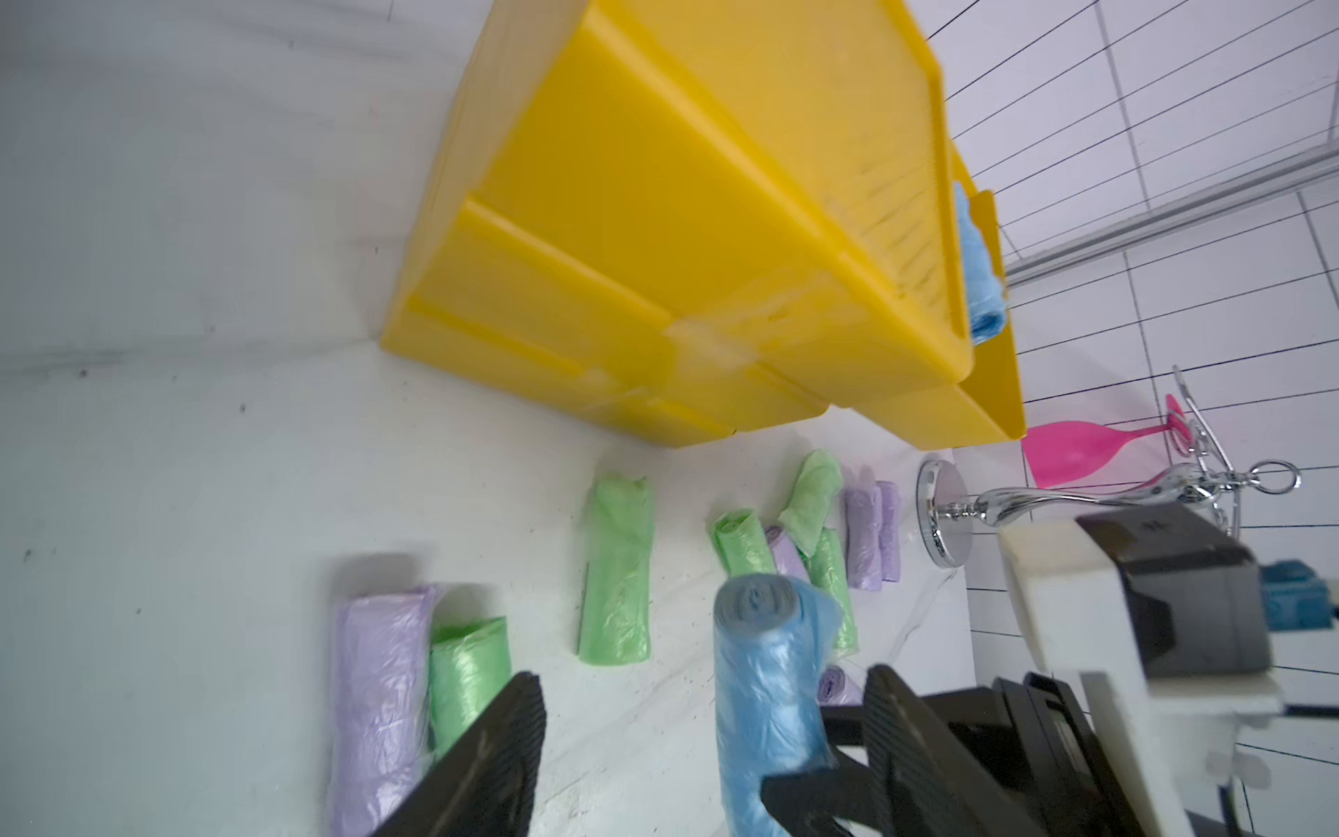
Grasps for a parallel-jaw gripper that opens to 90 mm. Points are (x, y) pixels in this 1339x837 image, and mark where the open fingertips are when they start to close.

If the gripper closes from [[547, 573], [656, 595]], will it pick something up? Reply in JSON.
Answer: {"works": true}

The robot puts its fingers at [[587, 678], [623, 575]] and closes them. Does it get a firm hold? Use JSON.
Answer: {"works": false, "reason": "finger_hits_object"}

